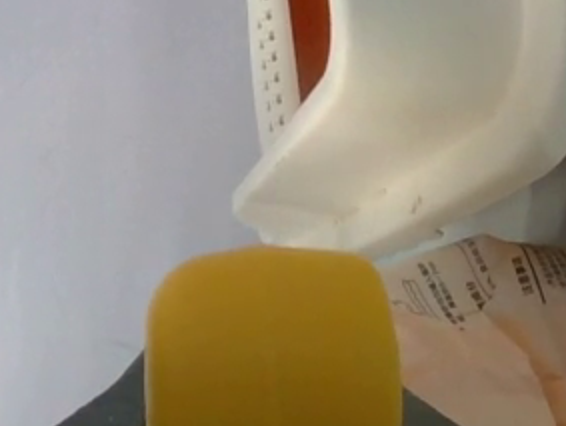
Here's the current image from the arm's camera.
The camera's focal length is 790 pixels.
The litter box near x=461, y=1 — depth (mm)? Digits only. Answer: 243
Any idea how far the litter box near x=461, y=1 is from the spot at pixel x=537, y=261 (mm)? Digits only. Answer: 127
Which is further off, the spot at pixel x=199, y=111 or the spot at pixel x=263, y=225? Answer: spot at pixel x=199, y=111
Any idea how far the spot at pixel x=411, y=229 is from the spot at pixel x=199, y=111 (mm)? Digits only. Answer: 495
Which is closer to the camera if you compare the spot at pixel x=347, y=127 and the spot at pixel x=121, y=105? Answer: spot at pixel x=347, y=127
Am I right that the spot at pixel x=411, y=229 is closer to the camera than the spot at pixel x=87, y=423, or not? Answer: No
